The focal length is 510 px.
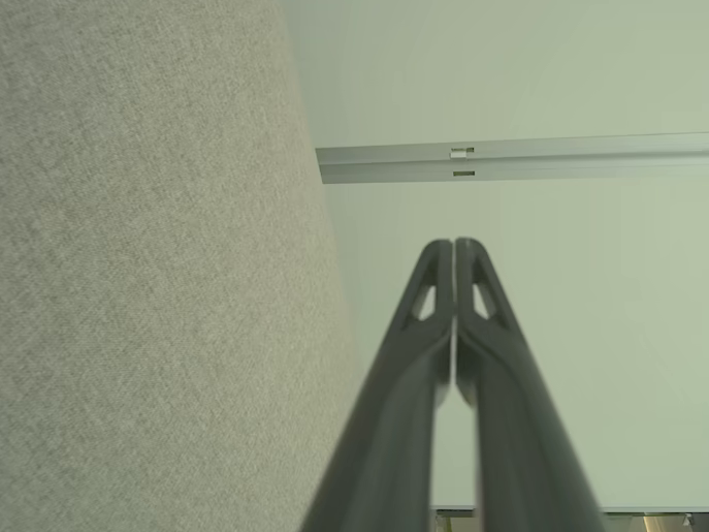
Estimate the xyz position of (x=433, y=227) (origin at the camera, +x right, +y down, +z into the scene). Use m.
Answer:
(0.130, -0.061, 0.810)

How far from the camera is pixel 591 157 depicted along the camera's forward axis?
0.678 metres

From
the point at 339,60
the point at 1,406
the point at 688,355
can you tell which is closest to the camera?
the point at 1,406

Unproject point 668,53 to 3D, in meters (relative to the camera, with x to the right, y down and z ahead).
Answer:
(0.400, -0.273, 0.572)

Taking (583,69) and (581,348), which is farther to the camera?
(581,348)

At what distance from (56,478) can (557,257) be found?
760 millimetres

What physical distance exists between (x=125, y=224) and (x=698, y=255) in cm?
82.5

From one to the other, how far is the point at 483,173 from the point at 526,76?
15.5cm

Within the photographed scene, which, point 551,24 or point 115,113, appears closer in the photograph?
point 115,113

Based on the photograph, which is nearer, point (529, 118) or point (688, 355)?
point (529, 118)

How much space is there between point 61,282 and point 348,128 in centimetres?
59.0

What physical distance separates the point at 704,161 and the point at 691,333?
341 millimetres

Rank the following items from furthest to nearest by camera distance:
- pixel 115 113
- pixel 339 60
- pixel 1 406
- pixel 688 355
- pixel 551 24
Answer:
pixel 688 355 > pixel 339 60 > pixel 551 24 > pixel 115 113 > pixel 1 406

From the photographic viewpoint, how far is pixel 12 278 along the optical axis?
0.165 meters

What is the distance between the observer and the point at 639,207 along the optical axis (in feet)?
2.334

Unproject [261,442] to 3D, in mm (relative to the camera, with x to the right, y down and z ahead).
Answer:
(-53, 105, 320)

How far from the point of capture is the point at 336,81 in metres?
0.683

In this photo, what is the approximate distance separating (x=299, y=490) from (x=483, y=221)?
1.744 ft

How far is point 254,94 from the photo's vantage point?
0.313m

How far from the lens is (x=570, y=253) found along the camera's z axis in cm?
79.1

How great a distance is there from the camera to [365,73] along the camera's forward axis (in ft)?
2.197

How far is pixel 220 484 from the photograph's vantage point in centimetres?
27.6

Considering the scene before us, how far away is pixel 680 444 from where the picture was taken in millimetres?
990
